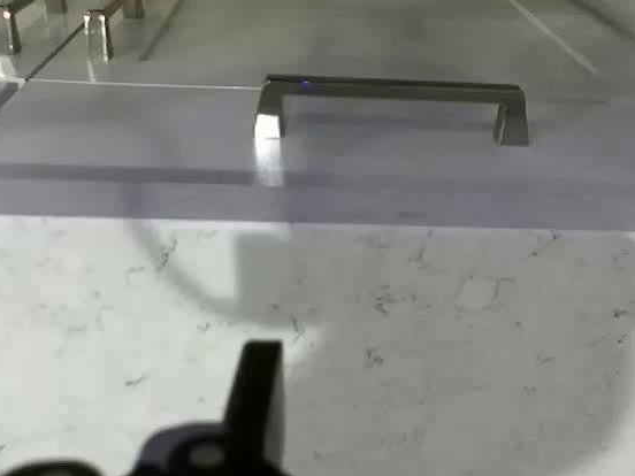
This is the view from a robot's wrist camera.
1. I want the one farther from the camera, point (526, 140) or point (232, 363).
point (526, 140)
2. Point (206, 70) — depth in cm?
59.1
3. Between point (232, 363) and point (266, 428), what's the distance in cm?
21.8
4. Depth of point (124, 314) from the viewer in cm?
33.2
